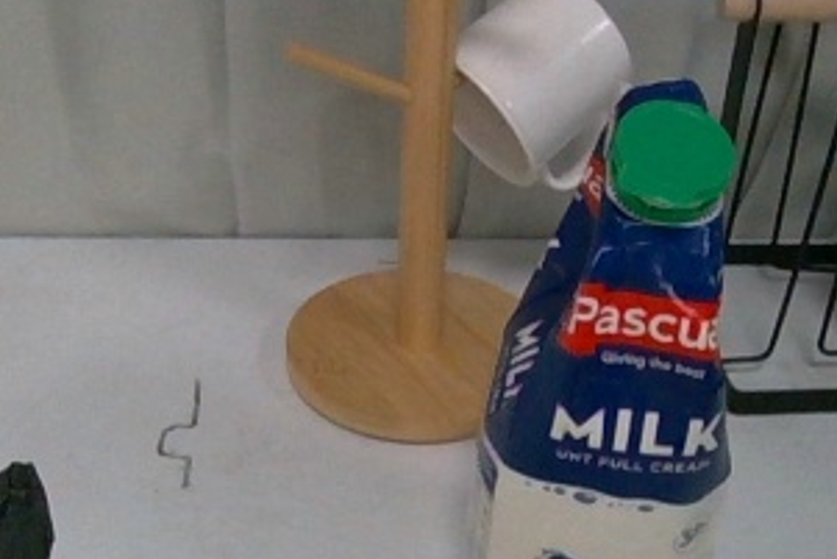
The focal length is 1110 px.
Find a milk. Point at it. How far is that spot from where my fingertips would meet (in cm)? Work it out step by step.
Where the fingertips would meet: at (477, 479), depth ≈ 10.2 cm
Milk: at (604, 396), depth ≈ 29.2 cm
Forward = object depth - fingertip depth = 29.2 - 10.2 = 19.0 cm
Right of the fingertips ≈ 5.0 cm
Down from the fingertips ≈ 1.8 cm
Total distance = √(forward² + right² + down²) = √(19.0² + 5.0² + 1.8²) = 19.7 cm
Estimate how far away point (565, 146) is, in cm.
49.0
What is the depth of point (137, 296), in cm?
57.9
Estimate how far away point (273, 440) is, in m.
0.49
